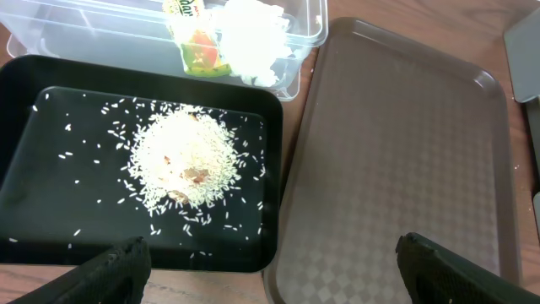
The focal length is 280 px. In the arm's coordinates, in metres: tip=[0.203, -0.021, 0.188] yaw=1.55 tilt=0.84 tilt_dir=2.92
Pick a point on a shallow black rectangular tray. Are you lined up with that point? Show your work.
Shallow black rectangular tray: at (49, 207)
Spot straight below the gripper: (227, 253)
Offset right in the picture ≈ -0.170 m
Offset up in the picture ≈ 0.038 m
Picture right, in the arm's axes = (cos(yaw), sin(yaw)) = (cos(1.55), sin(1.55)) = (0.021, 1.000)
Picture up, in the arm's axes = (-sin(yaw), cos(yaw)) = (-1.000, 0.021)
Move = offset right × picture right + offset up × picture up = -0.170 × (0.021, 1.000) + 0.038 × (-1.000, 0.021) = (-0.042, -0.169) m
New position = tip + move = (0.203, -0.021) + (-0.042, -0.169) = (0.161, -0.190) m
Length of the move = √((-0.042)² + (-0.169)²) = 0.174 m
Lined up (within 0.02 m)? 0.174 ≥ 0.02, so no
